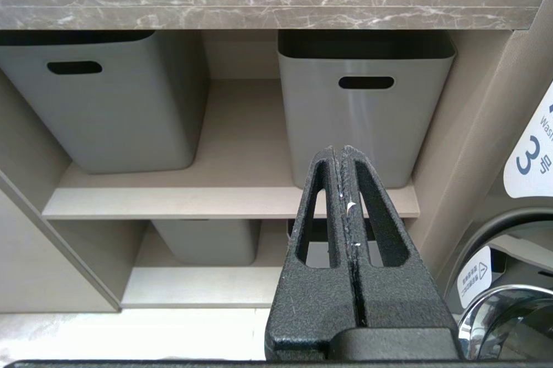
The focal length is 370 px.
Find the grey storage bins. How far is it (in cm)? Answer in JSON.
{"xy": [365, 108], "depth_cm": 55.7}
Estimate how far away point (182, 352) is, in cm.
92.4
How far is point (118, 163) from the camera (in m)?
0.720
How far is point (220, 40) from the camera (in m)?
0.894
